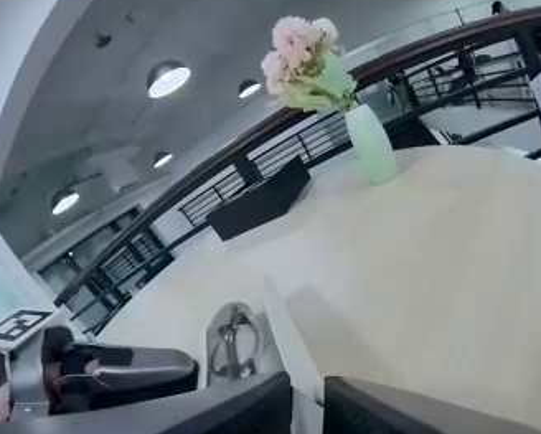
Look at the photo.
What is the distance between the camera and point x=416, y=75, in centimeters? Close to 428.7 cm.
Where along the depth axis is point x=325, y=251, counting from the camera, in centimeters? About 28.9 cm from the camera.
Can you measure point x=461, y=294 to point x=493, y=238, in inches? My estimate is 2.5 in.
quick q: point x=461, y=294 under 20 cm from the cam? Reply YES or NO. YES.
